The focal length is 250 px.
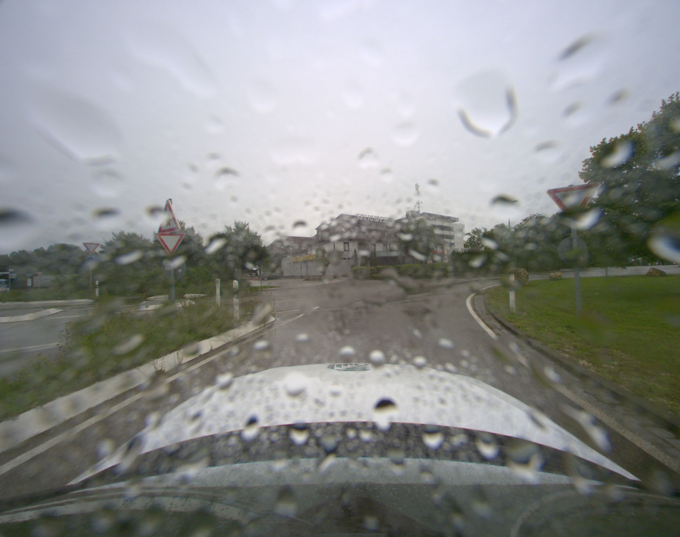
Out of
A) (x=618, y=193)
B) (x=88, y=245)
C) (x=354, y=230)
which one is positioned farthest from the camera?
(x=354, y=230)

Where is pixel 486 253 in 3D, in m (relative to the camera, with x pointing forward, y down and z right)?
(29.92, -1.53, 16.70)

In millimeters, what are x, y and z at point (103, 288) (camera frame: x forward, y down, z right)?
(20499, 1693, -19422)

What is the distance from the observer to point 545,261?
3235 cm

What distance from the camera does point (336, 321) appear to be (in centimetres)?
727

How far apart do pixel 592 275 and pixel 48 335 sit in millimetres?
22807

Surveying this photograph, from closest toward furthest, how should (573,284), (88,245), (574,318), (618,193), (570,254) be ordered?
1. (574,318)
2. (618,193)
3. (570,254)
4. (573,284)
5. (88,245)

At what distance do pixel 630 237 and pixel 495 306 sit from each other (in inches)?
176

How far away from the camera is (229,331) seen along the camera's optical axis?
5784 mm

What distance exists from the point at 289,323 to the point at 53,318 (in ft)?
28.0

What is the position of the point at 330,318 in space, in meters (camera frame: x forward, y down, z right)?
(7.64, 1.53, -0.43)

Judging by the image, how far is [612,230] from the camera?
24.0 feet

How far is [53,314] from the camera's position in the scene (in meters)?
10.1

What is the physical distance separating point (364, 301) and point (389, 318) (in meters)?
3.54

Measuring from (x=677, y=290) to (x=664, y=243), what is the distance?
1.82 meters

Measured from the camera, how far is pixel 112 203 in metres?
5.26

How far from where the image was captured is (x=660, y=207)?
681cm

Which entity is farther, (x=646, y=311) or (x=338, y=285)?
(x=338, y=285)

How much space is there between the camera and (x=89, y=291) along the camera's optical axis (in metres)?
20.6

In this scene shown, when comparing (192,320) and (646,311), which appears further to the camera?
(646,311)

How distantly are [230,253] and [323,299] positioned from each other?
14.2m

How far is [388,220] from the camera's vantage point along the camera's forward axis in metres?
56.6

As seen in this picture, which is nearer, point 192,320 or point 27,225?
point 192,320
